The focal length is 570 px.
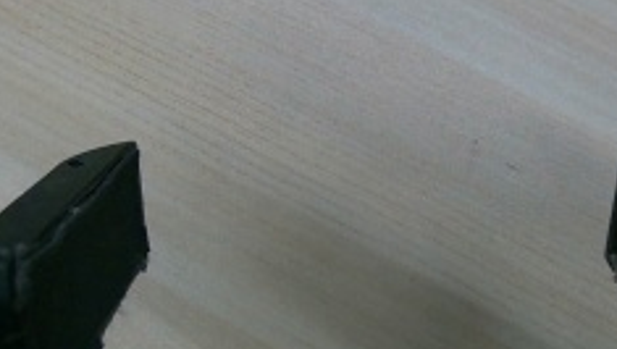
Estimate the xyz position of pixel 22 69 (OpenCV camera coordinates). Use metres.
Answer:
(-0.074, -0.027, 0.148)

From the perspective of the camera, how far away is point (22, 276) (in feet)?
0.20

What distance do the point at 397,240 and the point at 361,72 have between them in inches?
1.70

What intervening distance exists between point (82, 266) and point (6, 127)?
0.09m

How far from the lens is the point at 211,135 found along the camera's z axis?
143 mm

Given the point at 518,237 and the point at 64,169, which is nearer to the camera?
the point at 64,169

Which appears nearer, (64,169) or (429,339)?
(64,169)

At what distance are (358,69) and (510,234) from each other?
0.182 feet

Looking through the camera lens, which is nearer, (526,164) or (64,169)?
(64,169)

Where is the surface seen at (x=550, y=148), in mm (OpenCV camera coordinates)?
(60, -7, 140)

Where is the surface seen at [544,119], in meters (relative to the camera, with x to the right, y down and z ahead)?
(0.059, -0.014, 0.141)

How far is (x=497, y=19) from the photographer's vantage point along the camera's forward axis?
145 millimetres

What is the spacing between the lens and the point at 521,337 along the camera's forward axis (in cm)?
13.3

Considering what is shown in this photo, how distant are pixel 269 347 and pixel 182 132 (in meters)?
0.06

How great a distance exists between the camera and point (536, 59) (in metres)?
0.14

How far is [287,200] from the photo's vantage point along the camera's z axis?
0.460ft

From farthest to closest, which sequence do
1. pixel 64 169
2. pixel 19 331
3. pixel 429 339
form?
1. pixel 429 339
2. pixel 64 169
3. pixel 19 331

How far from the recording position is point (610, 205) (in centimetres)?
13.7

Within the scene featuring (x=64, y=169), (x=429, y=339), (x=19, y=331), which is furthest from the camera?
(x=429, y=339)

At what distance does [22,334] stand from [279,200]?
8.1 centimetres

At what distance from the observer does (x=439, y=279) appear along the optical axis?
5.35 inches

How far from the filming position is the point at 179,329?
0.14 meters

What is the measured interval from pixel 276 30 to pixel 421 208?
59 millimetres
